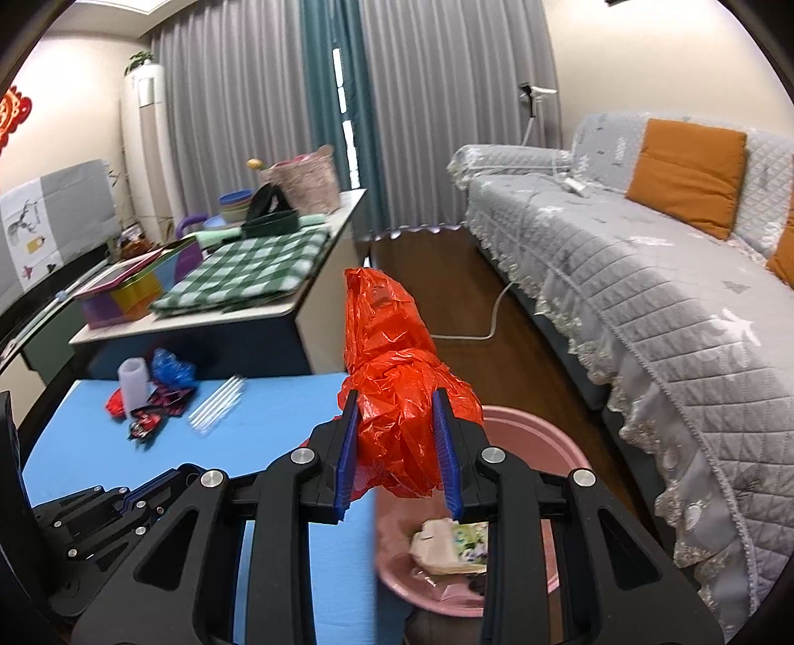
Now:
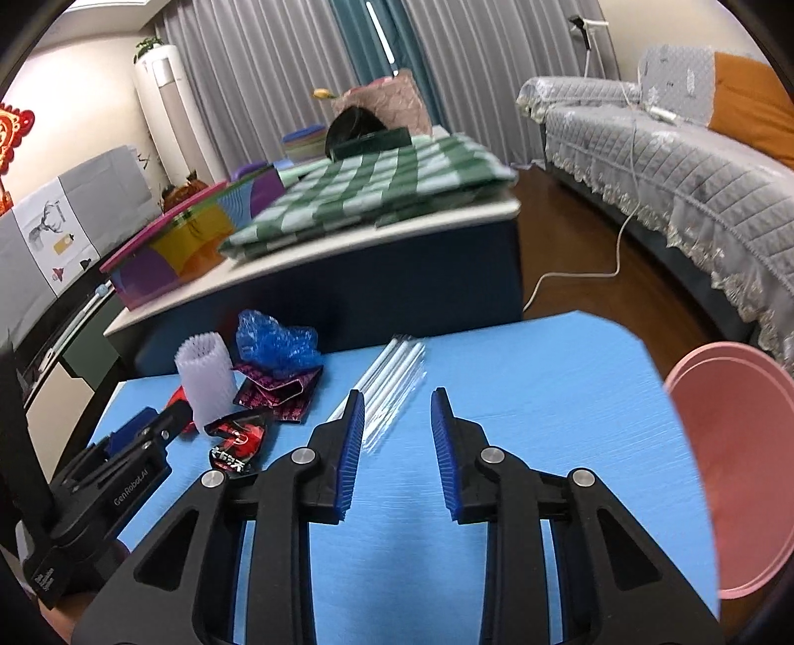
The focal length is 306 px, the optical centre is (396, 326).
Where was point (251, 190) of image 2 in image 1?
[177, 260]
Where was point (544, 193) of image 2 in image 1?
[463, 254]
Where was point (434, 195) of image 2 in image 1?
[250, 297]
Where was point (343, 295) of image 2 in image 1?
[207, 348]
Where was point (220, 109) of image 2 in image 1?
[188, 138]
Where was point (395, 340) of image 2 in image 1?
[233, 378]
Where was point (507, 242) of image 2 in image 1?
[287, 328]
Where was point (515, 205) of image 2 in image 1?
[290, 306]
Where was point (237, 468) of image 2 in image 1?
[142, 435]
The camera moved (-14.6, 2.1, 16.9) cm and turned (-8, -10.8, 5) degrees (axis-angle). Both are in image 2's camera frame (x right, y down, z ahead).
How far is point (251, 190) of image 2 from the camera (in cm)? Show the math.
Same point in image 1: (177, 260)
Lens distortion: too large to triangulate
Depth ≈ 35.3 cm
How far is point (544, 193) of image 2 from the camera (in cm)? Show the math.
Same point in image 1: (463, 254)
Lens distortion: too large to triangulate
Depth ≈ 125.8 cm
